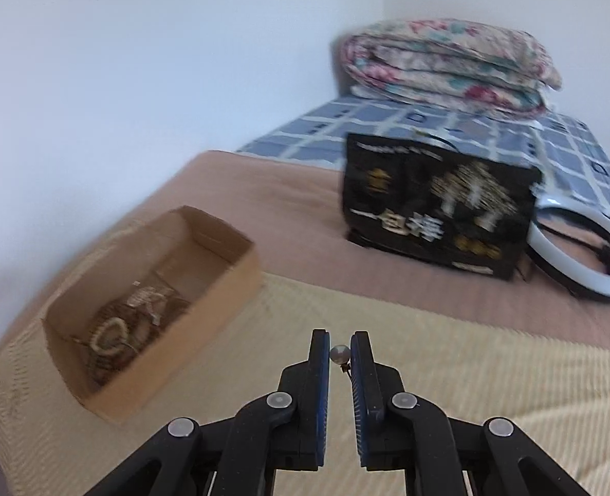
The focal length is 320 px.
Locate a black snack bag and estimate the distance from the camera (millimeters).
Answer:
[440,212], 336 millimeters

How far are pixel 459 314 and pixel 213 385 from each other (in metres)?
0.268

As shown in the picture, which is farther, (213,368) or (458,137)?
(458,137)

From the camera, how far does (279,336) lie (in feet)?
1.045

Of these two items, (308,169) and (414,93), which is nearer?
(308,169)

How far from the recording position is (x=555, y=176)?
1.783ft

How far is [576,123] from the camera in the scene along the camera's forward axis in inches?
34.35

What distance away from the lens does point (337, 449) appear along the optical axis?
22.1 centimetres

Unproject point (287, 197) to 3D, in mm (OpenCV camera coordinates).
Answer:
(-30, -84, 527)

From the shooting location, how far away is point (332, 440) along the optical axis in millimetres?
228

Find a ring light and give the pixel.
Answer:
(603, 253)

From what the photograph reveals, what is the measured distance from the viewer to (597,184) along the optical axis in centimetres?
52.1

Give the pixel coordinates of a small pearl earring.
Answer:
(339, 352)

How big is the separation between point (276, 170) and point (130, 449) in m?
0.522

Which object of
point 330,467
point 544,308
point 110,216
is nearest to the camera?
point 330,467

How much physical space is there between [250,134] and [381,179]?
1.842 ft

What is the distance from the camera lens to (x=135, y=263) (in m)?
0.394

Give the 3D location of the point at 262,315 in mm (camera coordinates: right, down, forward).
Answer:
(-48, 74, 343)

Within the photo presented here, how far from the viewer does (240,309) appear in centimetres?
35.2

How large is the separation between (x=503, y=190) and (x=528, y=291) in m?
0.136
